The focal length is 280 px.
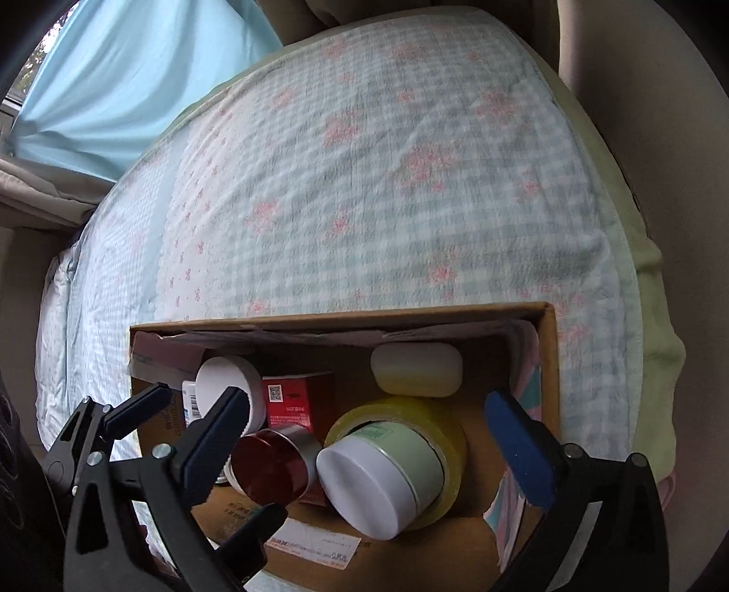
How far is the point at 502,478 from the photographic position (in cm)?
14.9

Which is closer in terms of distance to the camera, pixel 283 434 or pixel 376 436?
pixel 376 436

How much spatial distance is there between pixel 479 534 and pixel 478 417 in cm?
8.8

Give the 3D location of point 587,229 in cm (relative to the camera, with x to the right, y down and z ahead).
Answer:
(16.8, -6.2, 15.5)

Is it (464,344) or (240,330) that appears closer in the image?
(240,330)

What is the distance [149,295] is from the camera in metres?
0.354

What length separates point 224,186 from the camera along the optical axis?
1.009 feet

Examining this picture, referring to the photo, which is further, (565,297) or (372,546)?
(565,297)

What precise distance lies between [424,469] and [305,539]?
112 mm

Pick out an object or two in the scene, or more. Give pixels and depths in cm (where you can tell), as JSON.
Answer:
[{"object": "yellow tape roll", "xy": [454, 449], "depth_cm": 14.0}, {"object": "beige wall", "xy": [661, 137]}, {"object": "checked bedspread", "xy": [365, 182], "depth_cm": 23.2}, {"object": "white earbud case", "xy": [417, 368], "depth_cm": 16.7}, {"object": "box", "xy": [549, 355], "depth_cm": 8.3}]

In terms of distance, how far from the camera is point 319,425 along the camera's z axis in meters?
0.186

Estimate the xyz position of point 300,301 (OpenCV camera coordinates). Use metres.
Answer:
(-0.057, -0.009, 0.242)

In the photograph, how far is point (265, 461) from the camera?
0.472 ft

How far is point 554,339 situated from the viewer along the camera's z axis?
82 mm

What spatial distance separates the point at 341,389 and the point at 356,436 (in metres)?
0.071

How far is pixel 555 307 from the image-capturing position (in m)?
0.164

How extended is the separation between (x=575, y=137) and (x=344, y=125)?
9.18 inches

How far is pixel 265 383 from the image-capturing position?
19.7 cm
